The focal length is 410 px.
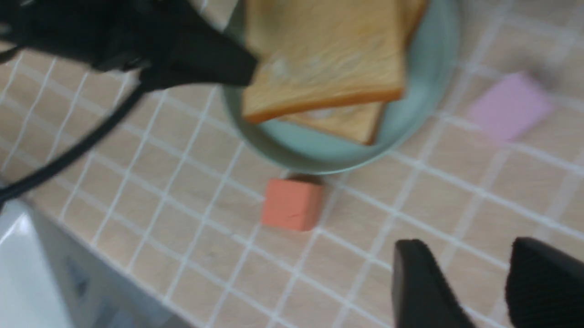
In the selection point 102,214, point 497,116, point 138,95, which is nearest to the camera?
point 138,95

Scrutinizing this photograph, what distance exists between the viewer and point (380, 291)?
0.32 meters

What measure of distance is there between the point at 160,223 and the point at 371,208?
194 millimetres

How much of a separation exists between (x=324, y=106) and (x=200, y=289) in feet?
0.64

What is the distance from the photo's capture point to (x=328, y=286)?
0.33m

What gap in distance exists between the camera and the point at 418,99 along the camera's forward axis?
12.31 inches

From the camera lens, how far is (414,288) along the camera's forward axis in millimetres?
89

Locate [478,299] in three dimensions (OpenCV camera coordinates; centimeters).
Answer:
(12.6, 9.1, 29.5)

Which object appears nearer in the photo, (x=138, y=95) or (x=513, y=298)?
(x=513, y=298)

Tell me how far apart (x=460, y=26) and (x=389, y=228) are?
160 mm

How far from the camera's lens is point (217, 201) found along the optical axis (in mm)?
366

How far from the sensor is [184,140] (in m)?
0.38

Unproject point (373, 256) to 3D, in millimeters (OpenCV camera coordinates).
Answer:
(57, 66, 320)

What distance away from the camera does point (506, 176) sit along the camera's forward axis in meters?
0.29

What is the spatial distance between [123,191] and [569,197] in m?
0.37

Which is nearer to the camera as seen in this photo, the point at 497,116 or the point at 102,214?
the point at 497,116

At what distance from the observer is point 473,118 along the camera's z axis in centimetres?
27.7

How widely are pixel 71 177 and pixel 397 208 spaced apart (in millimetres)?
323

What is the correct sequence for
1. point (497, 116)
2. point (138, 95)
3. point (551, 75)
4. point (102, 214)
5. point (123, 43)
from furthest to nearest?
1. point (102, 214)
2. point (551, 75)
3. point (497, 116)
4. point (138, 95)
5. point (123, 43)

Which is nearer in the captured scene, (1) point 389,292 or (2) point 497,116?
(2) point 497,116

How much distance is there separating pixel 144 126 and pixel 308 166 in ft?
0.57

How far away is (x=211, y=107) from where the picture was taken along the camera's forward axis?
37.5cm

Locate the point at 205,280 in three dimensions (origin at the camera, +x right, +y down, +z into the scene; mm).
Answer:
(-84, 95, 363)
